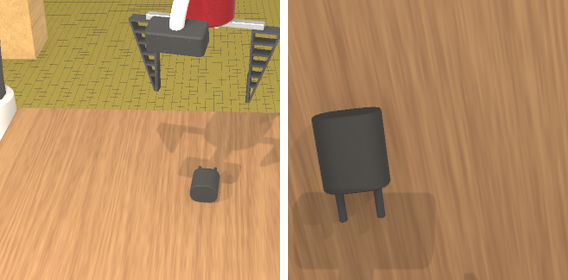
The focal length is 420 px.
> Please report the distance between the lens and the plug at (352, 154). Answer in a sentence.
It's roughly 0.188 meters from the lens.
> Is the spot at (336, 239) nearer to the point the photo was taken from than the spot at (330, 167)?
Nope.
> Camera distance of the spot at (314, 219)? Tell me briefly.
Approximately 0.219 meters.
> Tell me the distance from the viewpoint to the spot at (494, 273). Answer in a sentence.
That's 0.234 meters.
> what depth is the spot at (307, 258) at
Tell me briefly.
Estimated at 0.224 meters.
